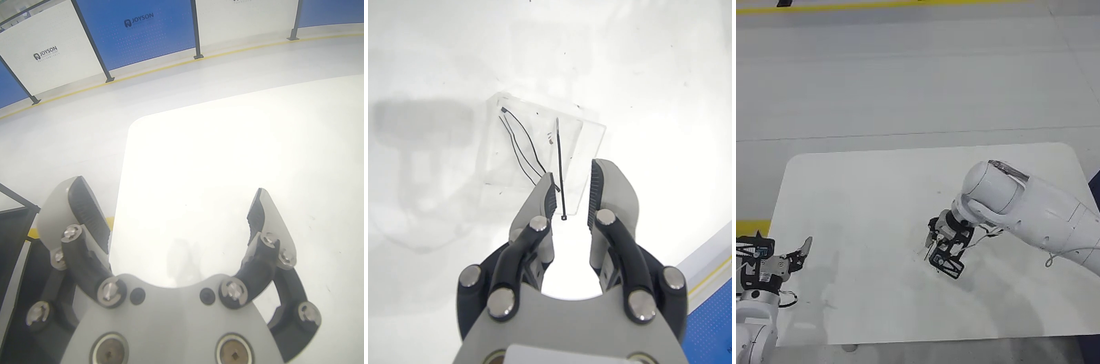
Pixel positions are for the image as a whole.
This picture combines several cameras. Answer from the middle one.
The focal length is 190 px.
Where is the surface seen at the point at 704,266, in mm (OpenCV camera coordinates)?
(1871, 1026, 2081)

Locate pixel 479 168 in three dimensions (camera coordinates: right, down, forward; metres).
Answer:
(-0.065, -0.012, 0.181)

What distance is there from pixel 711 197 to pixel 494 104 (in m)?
0.394

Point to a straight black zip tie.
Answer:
(560, 159)

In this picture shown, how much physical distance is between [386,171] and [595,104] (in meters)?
0.199

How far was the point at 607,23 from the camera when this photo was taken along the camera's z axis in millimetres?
156

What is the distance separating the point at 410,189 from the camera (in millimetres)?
172

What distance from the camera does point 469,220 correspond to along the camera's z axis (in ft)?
0.660

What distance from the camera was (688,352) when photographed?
193.4 cm

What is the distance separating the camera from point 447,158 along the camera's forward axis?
170 millimetres

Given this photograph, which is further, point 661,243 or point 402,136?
point 661,243

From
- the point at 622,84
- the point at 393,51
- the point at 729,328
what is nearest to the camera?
the point at 393,51

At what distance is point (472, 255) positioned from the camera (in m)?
0.220

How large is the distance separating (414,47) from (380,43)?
0.87 inches

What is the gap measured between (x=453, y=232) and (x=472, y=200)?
0.042 m

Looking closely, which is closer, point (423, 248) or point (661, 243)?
point (423, 248)

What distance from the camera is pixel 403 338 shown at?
0.801 feet

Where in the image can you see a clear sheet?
(589, 131)

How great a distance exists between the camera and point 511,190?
0.200 m
